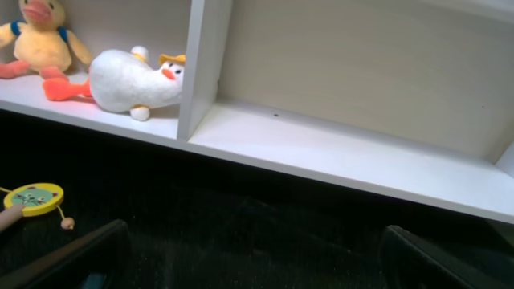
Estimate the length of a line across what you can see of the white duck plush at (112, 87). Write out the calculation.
Actual size ≈ 7.3 cm
Opposite edges: (108, 110), (120, 51)
Size in pixels = √((120 - 108)² + (110 - 51)²) = 60 px
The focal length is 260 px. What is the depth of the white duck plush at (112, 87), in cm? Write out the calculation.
Distance = focal length × actual size / size in pixels = 260 × 7.3 / 60 = 31.6 cm
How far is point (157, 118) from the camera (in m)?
0.34
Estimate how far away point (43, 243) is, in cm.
25.4
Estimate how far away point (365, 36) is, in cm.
42.0
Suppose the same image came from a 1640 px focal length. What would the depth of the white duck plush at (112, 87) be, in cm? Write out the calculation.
Distance = focal length × actual size / size in pixels = 1640 × 7.3 / 60 = 199.5 cm
